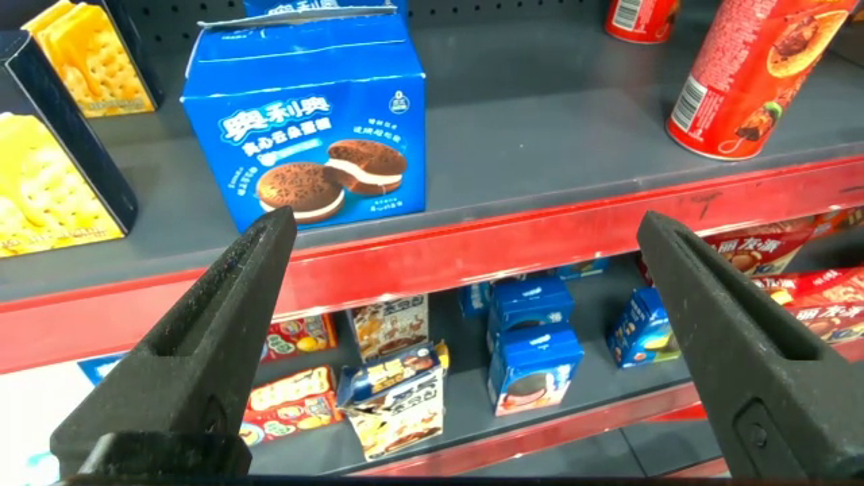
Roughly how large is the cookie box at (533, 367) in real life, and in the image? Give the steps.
Actual span ≈ 12.1 cm
Edges: (488, 377), (581, 358)
Apparent span = √((581 - 488)² + (377 - 358)²) = 95 px
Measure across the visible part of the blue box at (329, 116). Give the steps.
Actual span ≈ 10.9 cm
Edges: (196, 133), (424, 104)
Apparent span = √((424 - 196)² + (133 - 104)²) = 230 px
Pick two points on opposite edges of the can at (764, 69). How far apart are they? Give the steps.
Actual span ≈ 6.7 cm
Edges: (709, 34), (797, 91)
Apparent span = √((797 - 709)² + (91 - 34)²) = 105 px
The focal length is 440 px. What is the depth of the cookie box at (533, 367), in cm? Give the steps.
Depth = focal length × actual span / apparent span = 440 × 12.1 / 95 = 56.0 cm
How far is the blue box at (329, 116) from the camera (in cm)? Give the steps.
Depth = focal length × actual span / apparent span = 440 × 10.9 / 230 = 20.9 cm
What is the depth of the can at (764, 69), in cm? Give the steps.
Depth = focal length × actual span / apparent span = 440 × 6.7 / 105 = 28.1 cm
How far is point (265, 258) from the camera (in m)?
0.103
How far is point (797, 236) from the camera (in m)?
0.648
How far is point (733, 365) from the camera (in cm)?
8.6
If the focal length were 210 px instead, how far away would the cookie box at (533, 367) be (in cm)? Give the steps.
Depth = focal length × actual span / apparent span = 210 × 12.1 / 95 = 26.7 cm
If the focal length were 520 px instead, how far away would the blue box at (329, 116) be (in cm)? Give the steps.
Depth = focal length × actual span / apparent span = 520 × 10.9 / 230 = 24.6 cm
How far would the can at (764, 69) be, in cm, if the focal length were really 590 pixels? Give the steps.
Depth = focal length × actual span / apparent span = 590 × 6.7 / 105 = 37.6 cm
